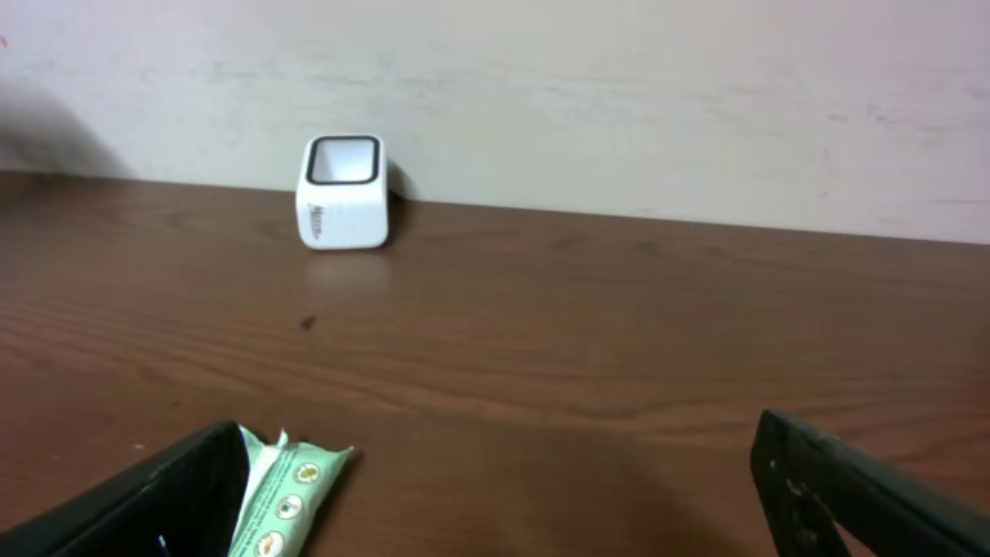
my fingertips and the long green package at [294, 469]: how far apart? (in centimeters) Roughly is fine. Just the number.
19
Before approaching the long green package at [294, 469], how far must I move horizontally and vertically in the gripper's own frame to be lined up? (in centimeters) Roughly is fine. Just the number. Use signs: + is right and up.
(-10, -12)
